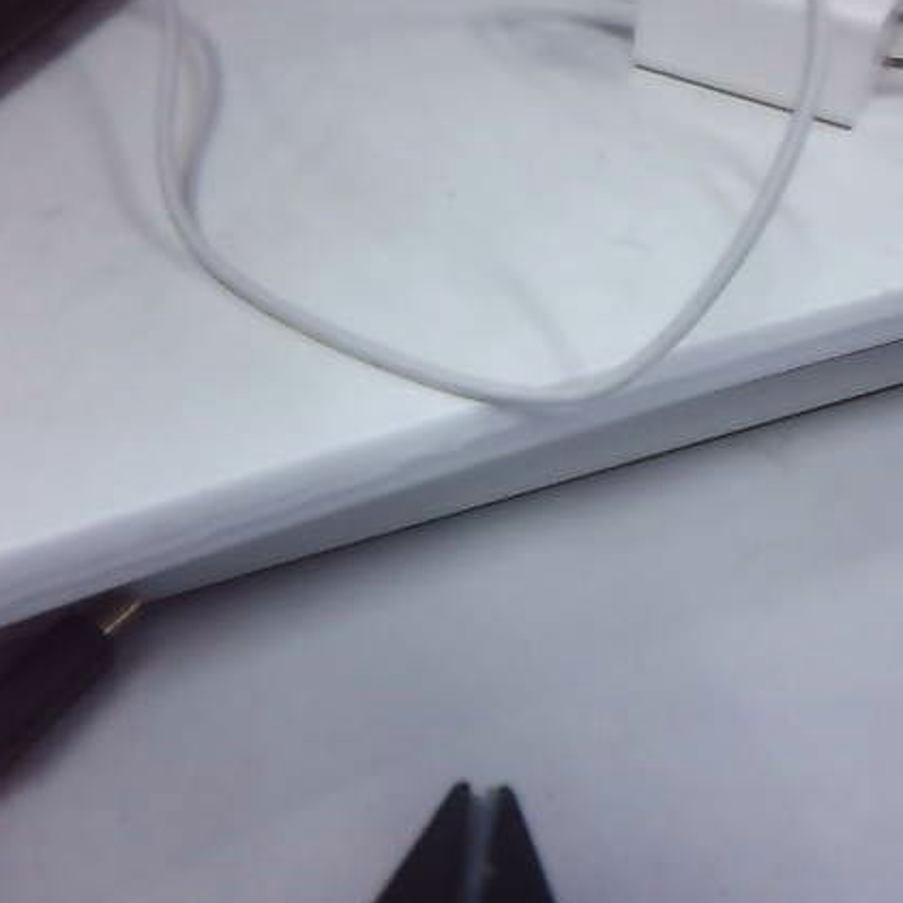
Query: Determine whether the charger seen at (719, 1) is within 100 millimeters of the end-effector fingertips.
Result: No
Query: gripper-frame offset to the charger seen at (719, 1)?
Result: Right by 44 millimeters; up by 47 millimeters; forward by 208 millimeters
